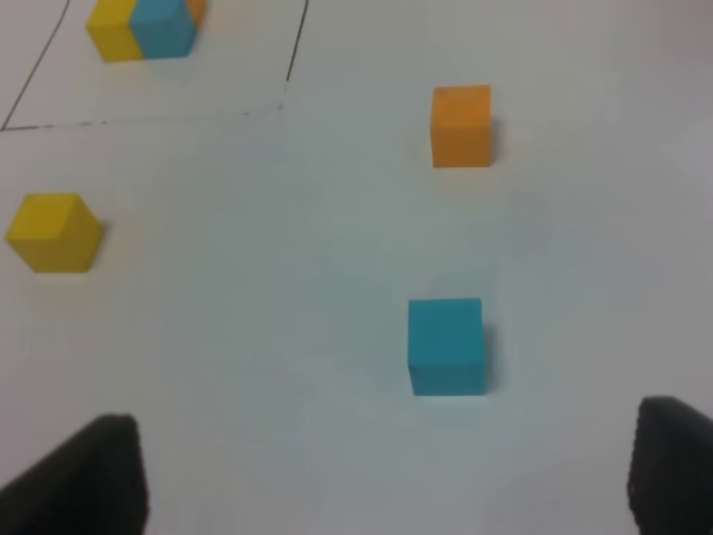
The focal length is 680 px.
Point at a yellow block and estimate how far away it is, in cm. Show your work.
Position in the image: (56, 233)
Edge pixels: (54, 194), (54, 272)
Size in pixels = 272 - 194 = 78 px
Real size ≈ 5.2 cm
Distance = focal length × real size / size in pixels = 680 × 5.2 / 78 = 45.3 cm
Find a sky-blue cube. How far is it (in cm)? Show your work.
Position in the image: (447, 337)
Edge pixels: (446, 300), (446, 395)
Size in pixels = 395 - 300 = 95 px
Real size ≈ 5.3 cm
Distance = focal length × real size / size in pixels = 680 × 5.3 / 95 = 37.9 cm
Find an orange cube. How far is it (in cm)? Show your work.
Position in the image: (461, 119)
Edge pixels: (461, 87), (461, 166)
Size in pixels = 166 - 87 = 79 px
Real size ≈ 5.4 cm
Distance = focal length × real size / size in pixels = 680 × 5.4 / 79 = 46.5 cm
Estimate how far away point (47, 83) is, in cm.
60.5
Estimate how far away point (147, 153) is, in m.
0.534
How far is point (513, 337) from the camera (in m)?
0.399
